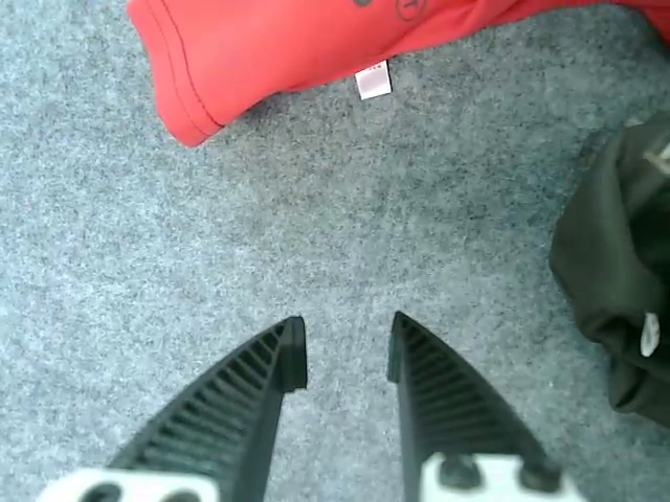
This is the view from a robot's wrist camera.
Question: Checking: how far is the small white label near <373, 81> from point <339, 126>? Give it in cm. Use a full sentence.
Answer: The 3D distance between the small white label near <373, 81> and point <339, 126> comes to 2.4 cm.

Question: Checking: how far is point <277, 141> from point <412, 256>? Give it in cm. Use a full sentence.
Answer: The 3D distance between point <277, 141> and point <412, 256> comes to 8.3 cm.

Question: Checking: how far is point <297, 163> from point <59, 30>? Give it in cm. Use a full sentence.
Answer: The 3D distance between point <297, 163> and point <59, 30> comes to 13.0 cm.

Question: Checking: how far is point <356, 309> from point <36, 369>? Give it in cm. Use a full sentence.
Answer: The 3D distance between point <356, 309> and point <36, 369> comes to 16.8 cm.

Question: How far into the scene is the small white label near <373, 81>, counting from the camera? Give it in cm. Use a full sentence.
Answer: From the viewpoint of this photo, the small white label near <373, 81> is 21.2 cm away.

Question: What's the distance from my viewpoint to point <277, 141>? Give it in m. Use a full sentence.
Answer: In camera coordinates, point <277, 141> has a depth of 0.220 m.

